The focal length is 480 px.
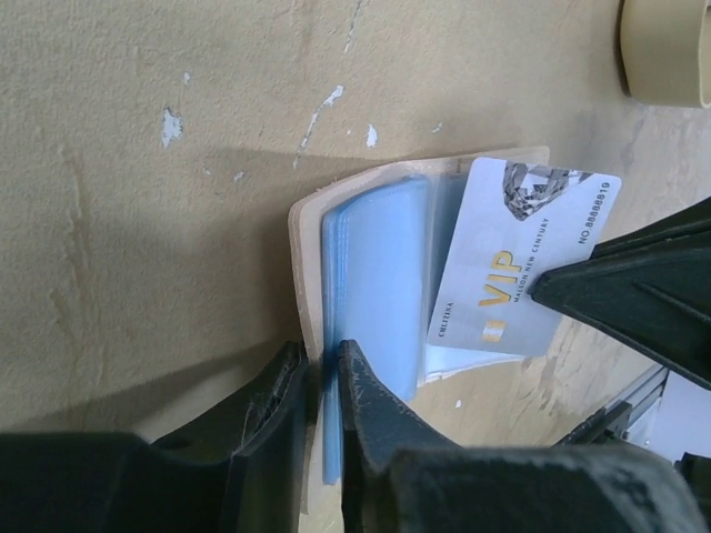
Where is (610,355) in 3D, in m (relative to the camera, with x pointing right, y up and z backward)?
(0.249, -0.087, -0.466)

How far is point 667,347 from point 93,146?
0.209 m

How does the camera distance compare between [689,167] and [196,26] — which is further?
[689,167]

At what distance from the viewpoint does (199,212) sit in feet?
0.415

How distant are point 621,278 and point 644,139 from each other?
0.792ft

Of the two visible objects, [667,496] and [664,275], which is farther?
[664,275]

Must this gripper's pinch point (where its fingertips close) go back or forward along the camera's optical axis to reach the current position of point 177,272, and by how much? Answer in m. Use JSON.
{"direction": "back", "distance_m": 0.021}

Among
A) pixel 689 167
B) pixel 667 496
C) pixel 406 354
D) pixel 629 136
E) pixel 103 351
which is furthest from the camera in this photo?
pixel 689 167

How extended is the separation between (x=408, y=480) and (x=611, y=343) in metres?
0.490

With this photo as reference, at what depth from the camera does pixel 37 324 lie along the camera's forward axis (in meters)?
0.106

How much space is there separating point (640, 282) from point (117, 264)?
17.8cm

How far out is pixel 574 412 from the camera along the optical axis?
432mm

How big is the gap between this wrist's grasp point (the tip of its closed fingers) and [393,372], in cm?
4.9

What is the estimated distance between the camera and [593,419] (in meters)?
0.480

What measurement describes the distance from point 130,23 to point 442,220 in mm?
128

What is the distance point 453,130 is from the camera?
7.69 inches

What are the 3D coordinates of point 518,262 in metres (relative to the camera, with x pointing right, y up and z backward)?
(0.064, 0.001, -0.190)

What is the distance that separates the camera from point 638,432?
0.643 metres

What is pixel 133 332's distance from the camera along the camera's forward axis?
0.122 metres

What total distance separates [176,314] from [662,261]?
16.7 cm

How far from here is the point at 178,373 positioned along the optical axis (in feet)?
0.441

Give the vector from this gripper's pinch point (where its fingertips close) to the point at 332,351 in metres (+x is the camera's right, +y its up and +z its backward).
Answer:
(0.003, 0.000, 0.001)

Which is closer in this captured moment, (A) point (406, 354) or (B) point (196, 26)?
(B) point (196, 26)

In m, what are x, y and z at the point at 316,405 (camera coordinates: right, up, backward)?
(-0.012, -0.043, -0.148)

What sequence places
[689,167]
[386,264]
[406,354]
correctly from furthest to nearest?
1. [689,167]
2. [406,354]
3. [386,264]

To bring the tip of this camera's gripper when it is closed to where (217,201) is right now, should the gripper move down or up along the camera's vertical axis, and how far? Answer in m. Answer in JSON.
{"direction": "up", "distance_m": 0.044}

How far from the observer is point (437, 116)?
0.608 ft
